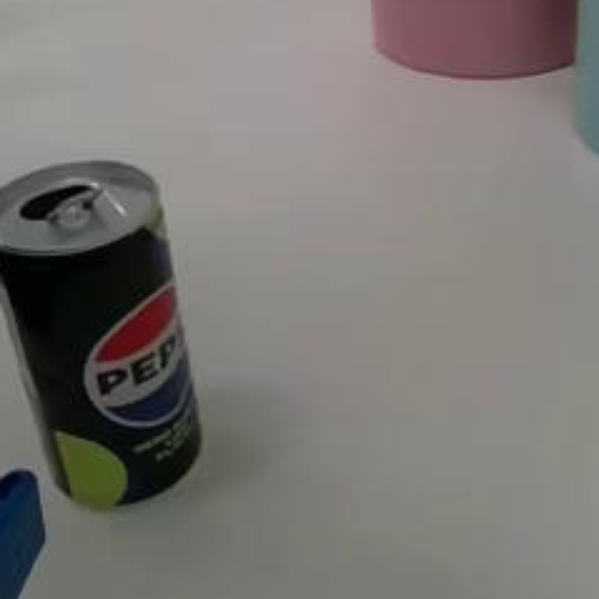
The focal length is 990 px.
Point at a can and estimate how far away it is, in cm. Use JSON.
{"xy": [86, 289], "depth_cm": 28.0}
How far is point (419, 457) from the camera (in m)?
0.344
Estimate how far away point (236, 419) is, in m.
0.362
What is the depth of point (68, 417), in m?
0.306
